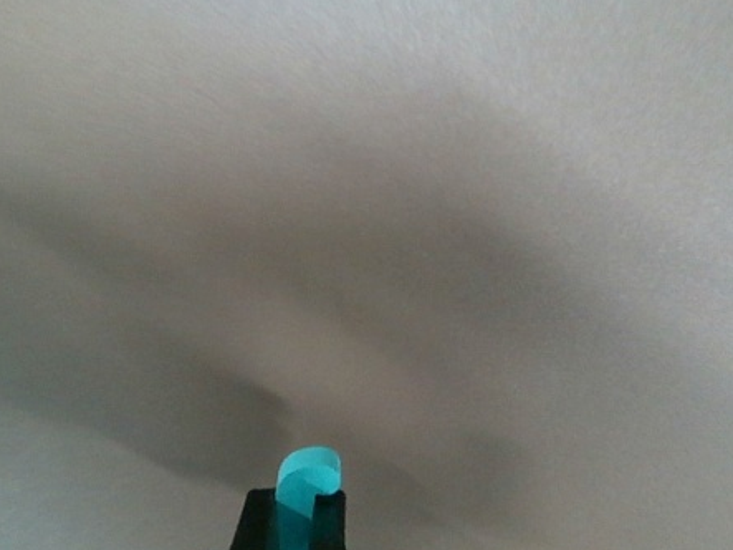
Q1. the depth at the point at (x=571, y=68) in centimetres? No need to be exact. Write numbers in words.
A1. fourteen centimetres

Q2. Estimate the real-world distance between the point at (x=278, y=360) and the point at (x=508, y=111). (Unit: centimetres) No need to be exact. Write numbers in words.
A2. eight centimetres

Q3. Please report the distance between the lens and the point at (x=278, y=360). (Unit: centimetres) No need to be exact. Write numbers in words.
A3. sixteen centimetres

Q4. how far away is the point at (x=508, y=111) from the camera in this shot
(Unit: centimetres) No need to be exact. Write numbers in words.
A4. fourteen centimetres

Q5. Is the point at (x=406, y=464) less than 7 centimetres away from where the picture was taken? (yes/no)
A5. no

